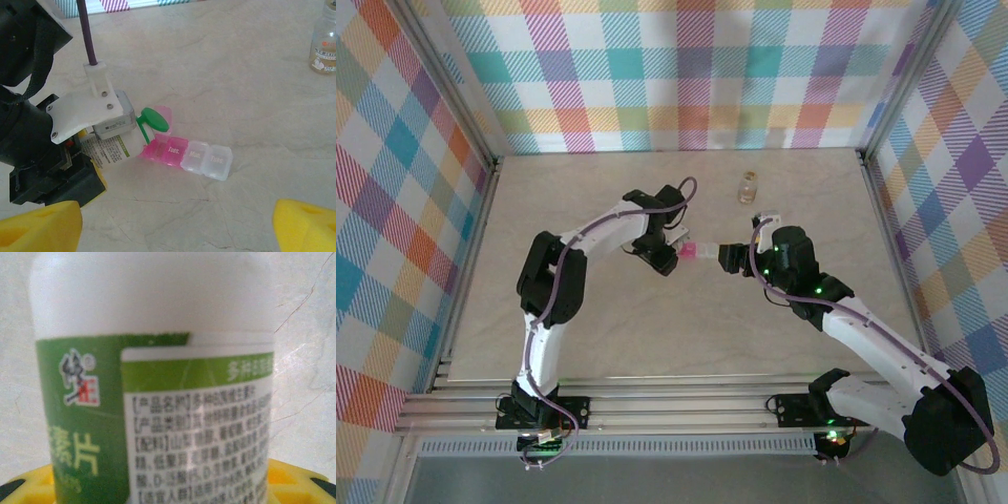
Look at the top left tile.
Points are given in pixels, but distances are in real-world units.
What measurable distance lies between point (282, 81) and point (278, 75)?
1.2 centimetres

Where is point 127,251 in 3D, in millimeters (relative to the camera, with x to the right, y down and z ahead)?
(-49, 152, 282)

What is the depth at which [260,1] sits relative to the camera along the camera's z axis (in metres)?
0.45

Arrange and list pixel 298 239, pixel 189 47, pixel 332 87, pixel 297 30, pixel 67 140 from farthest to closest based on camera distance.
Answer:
pixel 189 47, pixel 297 30, pixel 332 87, pixel 67 140, pixel 298 239

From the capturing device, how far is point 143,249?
10.89 inches

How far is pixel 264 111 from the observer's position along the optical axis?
1.043 feet

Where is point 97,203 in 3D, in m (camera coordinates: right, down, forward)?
(-0.101, 0.111, 0.332)

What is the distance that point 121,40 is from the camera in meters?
0.54

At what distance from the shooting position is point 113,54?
1.722ft

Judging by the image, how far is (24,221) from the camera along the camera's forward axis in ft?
0.24

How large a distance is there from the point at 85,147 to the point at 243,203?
0.19 m

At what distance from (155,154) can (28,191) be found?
0.16 metres

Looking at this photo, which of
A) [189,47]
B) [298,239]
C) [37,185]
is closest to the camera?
[298,239]

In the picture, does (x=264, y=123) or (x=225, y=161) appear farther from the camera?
(x=264, y=123)

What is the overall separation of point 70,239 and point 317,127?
0.973ft

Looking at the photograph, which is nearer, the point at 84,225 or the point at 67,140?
the point at 67,140

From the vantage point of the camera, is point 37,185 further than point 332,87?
No

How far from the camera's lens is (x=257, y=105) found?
32.6 centimetres

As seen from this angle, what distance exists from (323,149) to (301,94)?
3.28 inches

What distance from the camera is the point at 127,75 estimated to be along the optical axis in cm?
46.5

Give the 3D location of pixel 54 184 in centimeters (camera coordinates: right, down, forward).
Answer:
(-10.1, 5.3, 20.9)

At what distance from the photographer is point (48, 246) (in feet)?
0.23

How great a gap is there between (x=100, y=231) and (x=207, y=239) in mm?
142
